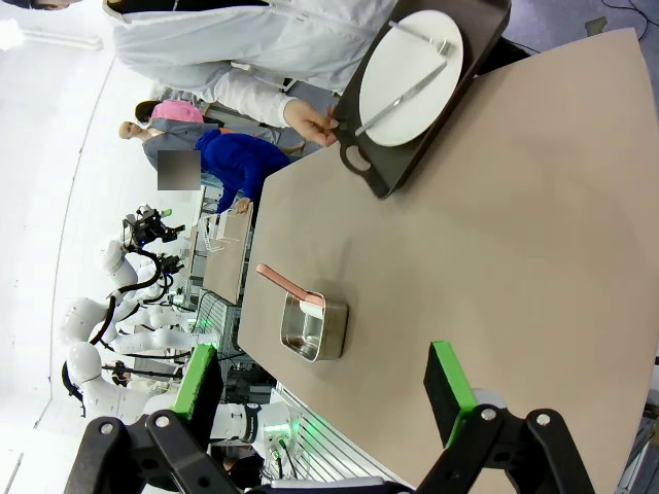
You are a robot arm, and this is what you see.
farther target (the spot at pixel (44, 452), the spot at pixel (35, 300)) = The spot at pixel (35, 300).
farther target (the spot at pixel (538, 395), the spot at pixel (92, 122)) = The spot at pixel (92, 122).
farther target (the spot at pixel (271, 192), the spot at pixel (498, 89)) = The spot at pixel (271, 192).
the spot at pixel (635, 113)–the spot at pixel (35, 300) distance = 518cm.
